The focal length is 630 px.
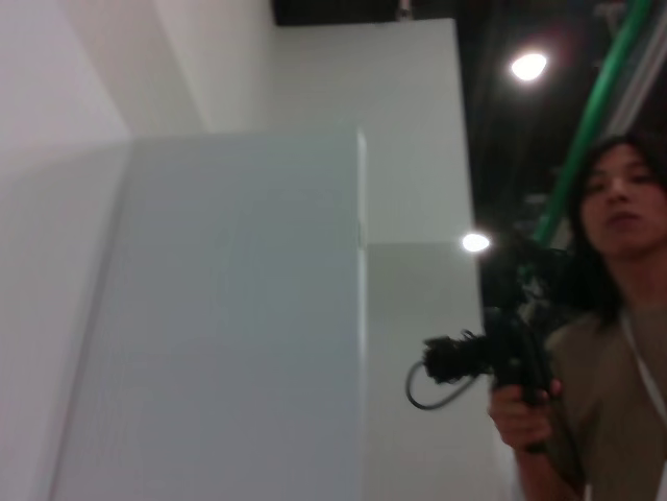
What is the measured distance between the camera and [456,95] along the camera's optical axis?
90.12 inches

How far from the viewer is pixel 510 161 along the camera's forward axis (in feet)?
14.097

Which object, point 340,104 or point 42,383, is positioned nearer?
point 42,383

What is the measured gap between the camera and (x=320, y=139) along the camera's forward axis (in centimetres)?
101.6

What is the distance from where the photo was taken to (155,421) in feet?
2.614

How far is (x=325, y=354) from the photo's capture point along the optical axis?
2.697 ft

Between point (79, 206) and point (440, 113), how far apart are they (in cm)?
163.5

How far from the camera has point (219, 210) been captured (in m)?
0.952

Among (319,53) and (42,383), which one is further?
(319,53)

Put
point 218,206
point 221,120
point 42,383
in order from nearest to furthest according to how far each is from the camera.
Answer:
point 42,383 → point 218,206 → point 221,120

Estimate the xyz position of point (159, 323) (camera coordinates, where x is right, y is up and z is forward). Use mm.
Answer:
(-226, -95, 864)

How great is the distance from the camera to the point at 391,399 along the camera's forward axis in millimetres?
1765

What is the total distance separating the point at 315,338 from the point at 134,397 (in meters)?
0.241

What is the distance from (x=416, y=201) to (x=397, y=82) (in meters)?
0.535

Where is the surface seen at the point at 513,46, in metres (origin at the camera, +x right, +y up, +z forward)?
(1.013, 1.124, 3.477)

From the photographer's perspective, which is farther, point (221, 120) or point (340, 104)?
point (340, 104)

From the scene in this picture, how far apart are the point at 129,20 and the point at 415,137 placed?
128.0cm

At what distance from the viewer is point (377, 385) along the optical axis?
5.861 ft

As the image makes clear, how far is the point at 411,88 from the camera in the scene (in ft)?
7.624

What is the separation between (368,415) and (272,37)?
4.910 feet

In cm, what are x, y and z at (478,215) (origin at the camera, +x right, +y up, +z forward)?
(117.6, 29.2, 491.1)

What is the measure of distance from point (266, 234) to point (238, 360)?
0.641ft

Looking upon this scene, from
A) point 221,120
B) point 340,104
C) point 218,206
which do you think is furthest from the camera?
point 340,104
